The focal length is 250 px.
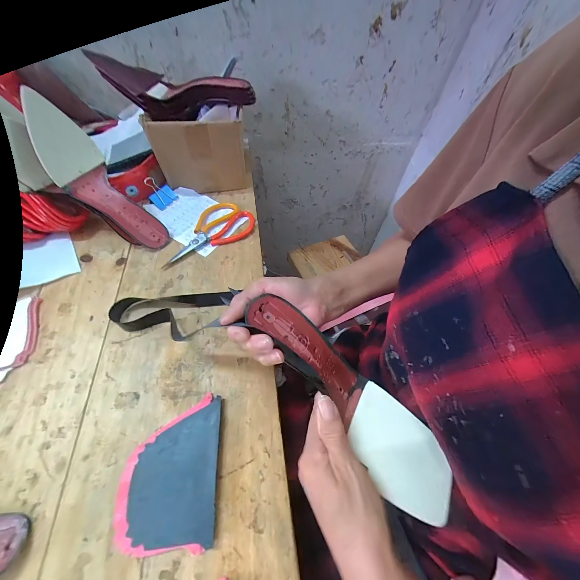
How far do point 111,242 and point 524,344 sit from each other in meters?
0.600

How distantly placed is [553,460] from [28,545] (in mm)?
441

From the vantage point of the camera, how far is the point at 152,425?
30.4cm

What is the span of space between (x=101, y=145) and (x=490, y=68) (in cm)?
89.3

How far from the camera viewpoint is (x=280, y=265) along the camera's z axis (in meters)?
1.125

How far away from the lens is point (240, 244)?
0.474m

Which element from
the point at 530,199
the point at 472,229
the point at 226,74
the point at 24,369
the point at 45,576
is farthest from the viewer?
the point at 226,74

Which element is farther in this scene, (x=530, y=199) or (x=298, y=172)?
(x=298, y=172)

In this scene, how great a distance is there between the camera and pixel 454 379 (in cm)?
17.4

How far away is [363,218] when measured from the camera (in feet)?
3.210

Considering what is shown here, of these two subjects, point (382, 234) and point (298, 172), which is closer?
point (298, 172)

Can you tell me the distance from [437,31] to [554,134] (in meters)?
0.651

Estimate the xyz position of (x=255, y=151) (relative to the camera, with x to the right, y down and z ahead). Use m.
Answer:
(-0.104, -0.416, 0.743)

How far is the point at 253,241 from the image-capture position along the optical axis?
1.585 feet

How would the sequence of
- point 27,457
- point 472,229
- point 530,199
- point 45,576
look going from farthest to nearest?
point 27,457 > point 45,576 > point 472,229 > point 530,199

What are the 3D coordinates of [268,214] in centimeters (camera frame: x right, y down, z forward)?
(-7.9, -28.2, 92.8)

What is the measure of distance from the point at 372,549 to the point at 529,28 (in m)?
0.847

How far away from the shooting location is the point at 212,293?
1.362ft

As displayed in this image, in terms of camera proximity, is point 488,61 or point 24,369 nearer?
point 24,369

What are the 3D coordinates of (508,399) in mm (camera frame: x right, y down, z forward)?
(132, 66, 149)

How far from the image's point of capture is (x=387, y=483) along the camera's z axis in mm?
224

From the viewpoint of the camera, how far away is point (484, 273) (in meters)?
0.177

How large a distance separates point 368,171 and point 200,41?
1.827 feet
